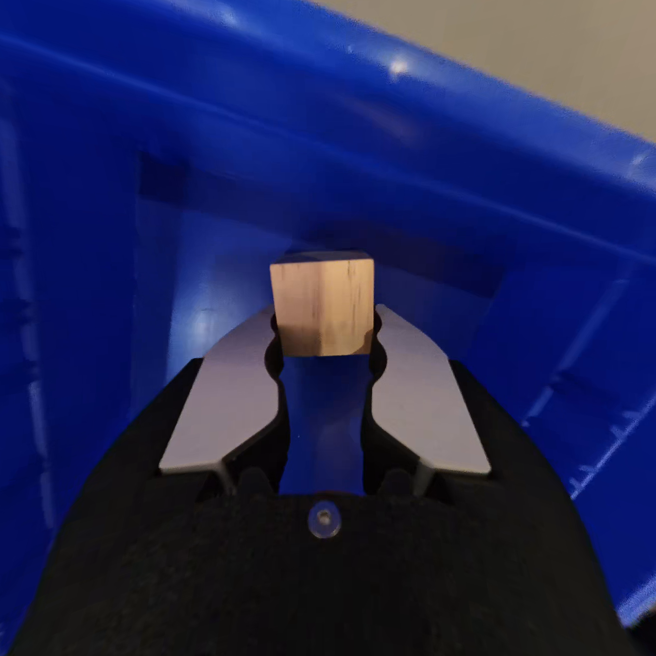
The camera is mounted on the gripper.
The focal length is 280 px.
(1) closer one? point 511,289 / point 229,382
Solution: Point 229,382.
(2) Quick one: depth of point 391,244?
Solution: 5.4 in.
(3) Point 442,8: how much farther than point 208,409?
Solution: 1.3 in.
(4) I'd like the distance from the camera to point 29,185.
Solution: 3.2 in.
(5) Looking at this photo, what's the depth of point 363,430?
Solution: 3.0 in.
